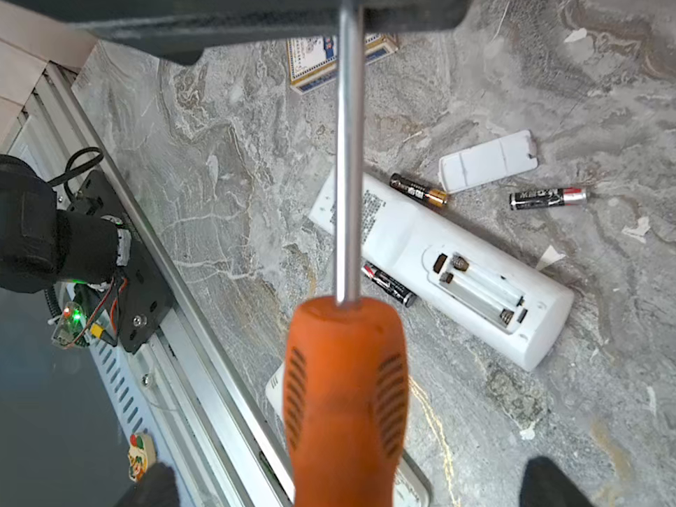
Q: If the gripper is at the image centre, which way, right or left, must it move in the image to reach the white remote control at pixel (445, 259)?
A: right
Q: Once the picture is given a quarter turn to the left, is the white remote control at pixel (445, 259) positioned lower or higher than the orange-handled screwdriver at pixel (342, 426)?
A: higher
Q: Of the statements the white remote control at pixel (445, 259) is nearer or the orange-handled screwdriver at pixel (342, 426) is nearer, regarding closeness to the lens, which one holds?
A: the orange-handled screwdriver is nearer
